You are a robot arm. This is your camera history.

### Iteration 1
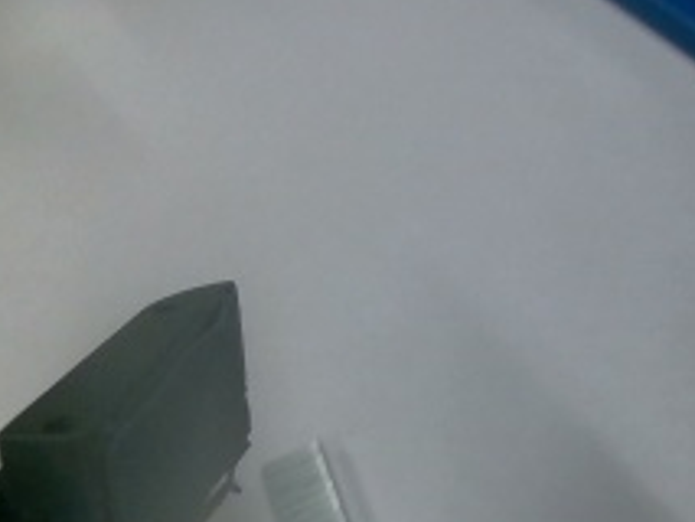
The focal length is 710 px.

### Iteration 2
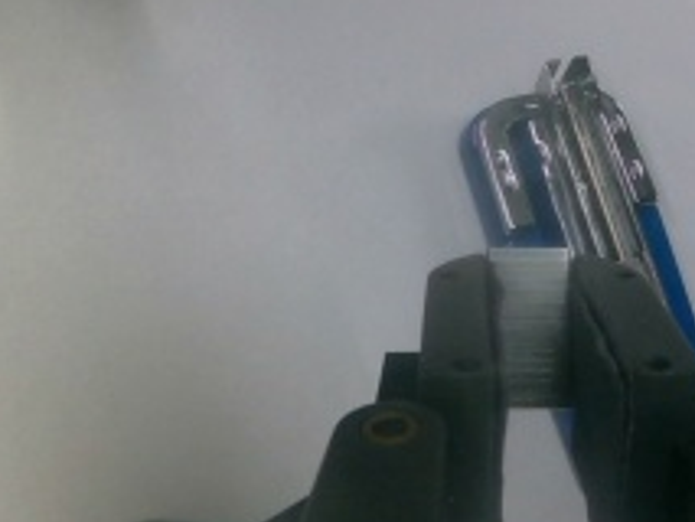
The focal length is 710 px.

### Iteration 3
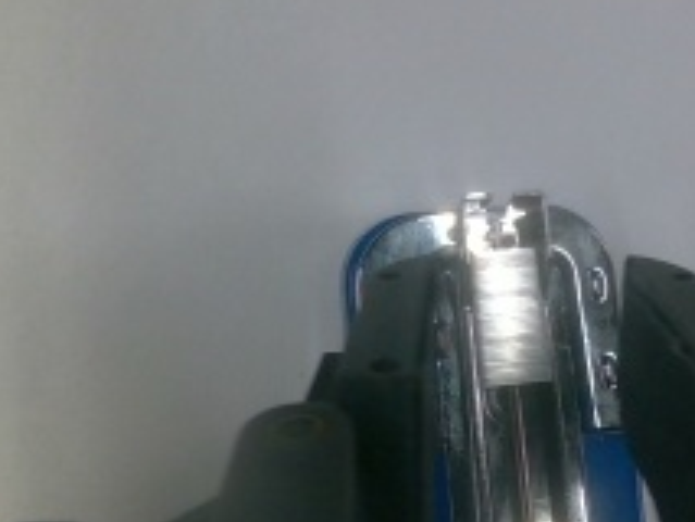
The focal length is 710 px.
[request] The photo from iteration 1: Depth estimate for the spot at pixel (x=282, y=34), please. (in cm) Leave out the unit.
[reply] 24.2
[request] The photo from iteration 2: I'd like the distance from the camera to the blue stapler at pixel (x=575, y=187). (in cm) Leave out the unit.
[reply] 20.6
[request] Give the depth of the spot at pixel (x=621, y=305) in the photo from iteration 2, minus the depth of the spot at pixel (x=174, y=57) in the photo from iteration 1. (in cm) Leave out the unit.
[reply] -16.0
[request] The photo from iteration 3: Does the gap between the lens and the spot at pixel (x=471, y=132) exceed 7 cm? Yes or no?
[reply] yes
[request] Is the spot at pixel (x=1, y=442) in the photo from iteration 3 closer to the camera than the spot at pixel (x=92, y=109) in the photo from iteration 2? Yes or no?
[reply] yes
